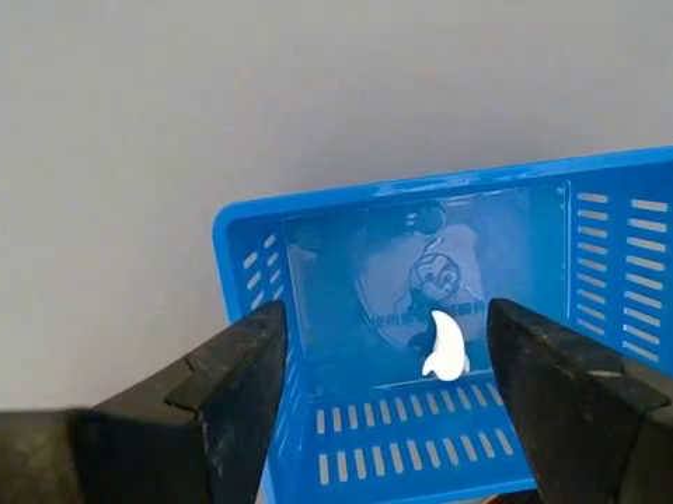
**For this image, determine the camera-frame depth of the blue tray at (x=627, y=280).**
6.7 inches

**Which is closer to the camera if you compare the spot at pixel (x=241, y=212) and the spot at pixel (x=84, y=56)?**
the spot at pixel (x=241, y=212)

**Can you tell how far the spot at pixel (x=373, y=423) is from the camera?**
7.6 inches

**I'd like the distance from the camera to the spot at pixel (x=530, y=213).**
7.6 inches

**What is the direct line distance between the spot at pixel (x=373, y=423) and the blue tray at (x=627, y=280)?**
4.5 inches

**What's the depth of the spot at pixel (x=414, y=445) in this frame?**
7.0 inches

